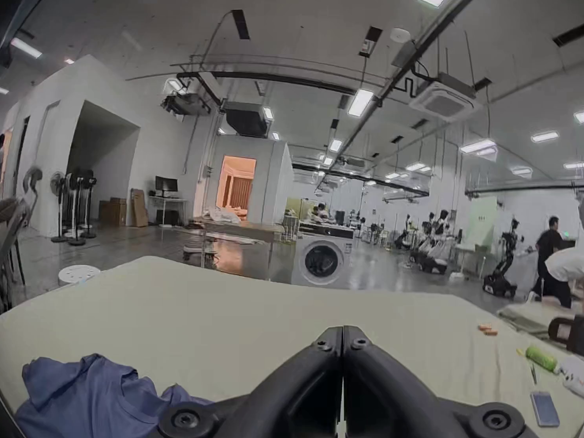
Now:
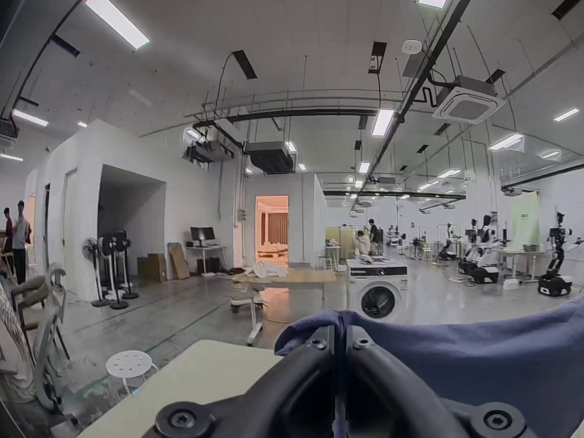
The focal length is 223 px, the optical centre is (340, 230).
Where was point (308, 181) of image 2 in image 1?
[278, 149]
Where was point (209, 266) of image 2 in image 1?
[168, 218]
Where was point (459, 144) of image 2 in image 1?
[433, 141]
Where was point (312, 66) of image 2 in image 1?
[306, 38]
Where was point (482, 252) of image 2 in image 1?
[434, 243]
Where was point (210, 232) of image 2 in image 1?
[174, 184]
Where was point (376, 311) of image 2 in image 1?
[320, 273]
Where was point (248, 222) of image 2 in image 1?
[212, 180]
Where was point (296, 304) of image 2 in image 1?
[247, 259]
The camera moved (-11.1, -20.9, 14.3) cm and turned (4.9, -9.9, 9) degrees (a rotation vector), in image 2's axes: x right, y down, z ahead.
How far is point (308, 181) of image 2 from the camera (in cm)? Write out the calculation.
Same point in image 1: (278, 149)
Lens distortion: too large to triangulate
Depth ≈ 718.7 cm
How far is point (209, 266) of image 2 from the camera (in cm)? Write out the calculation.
Same point in image 1: (168, 218)
Lens distortion: too large to triangulate
Depth ≈ 534.3 cm
